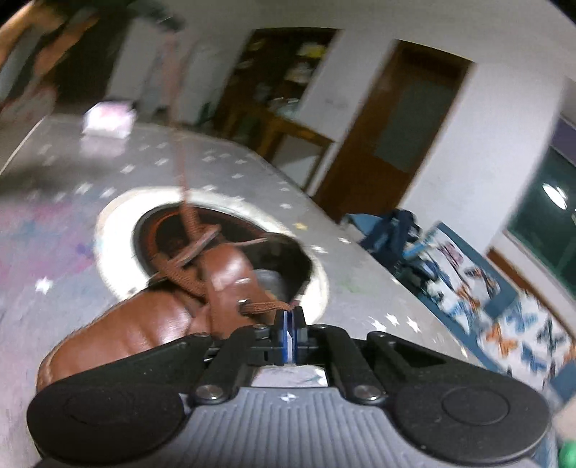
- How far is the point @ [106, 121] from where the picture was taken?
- 1.5 ft.
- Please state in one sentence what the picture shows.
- The picture shows a brown leather shoe with a brown lace on a grey star-patterned surface, with a black gripper in the foreground.
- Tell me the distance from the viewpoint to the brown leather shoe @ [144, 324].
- 0.4 ft.
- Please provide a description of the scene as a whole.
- A brown leather shoe rests on a grey surface decorated with white stars, and its lace is drawn upwards towards a blurred object at the upper left. A black gripper occupies the lower foreground. The tilted, out-of-focus background contains white walls, a brown-framed doorway and blue patterned fabric.
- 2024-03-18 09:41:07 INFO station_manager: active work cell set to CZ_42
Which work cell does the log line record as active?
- The log line records the active work cell as CZ_42.
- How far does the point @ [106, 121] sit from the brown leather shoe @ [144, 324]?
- 1.9 ft.
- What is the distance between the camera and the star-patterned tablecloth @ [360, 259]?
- 1.7 ft.
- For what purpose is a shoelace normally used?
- Fastening a shoe
